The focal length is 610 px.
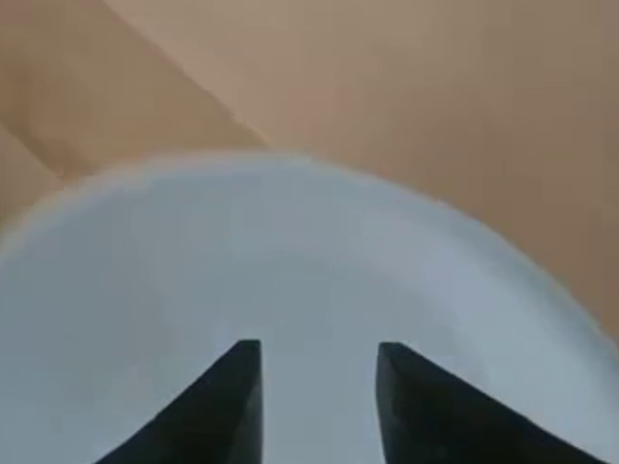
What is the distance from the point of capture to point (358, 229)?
16.9 centimetres

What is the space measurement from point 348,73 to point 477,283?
0.07 meters

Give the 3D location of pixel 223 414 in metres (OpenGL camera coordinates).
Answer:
(-0.011, -0.022, -0.072)

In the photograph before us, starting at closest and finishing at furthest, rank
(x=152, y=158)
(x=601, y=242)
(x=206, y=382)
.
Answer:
(x=206, y=382) < (x=601, y=242) < (x=152, y=158)

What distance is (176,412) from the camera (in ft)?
0.24

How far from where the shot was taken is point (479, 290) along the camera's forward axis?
163mm

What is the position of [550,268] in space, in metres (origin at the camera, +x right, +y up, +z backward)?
(0.063, -0.010, -0.161)

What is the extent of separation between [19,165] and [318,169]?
100mm

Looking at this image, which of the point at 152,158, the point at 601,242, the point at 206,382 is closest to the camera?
the point at 206,382

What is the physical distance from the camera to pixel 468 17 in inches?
6.23

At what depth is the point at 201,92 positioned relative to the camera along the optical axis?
17.5 centimetres

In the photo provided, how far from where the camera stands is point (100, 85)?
182mm

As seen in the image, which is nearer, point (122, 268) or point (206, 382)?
point (206, 382)

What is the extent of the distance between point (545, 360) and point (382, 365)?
2.92 inches

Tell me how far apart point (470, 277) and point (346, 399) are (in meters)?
0.05

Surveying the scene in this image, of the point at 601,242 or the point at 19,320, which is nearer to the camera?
the point at 601,242

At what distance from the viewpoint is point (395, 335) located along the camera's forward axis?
0.560 ft

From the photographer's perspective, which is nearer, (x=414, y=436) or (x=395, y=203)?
(x=414, y=436)

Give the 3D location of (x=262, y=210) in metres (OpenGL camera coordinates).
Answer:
(-0.014, 0.006, -0.173)

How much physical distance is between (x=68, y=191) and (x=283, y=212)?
7.2cm

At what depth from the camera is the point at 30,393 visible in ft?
0.63

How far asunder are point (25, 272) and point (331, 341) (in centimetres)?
9.8

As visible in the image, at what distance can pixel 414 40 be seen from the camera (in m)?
0.16
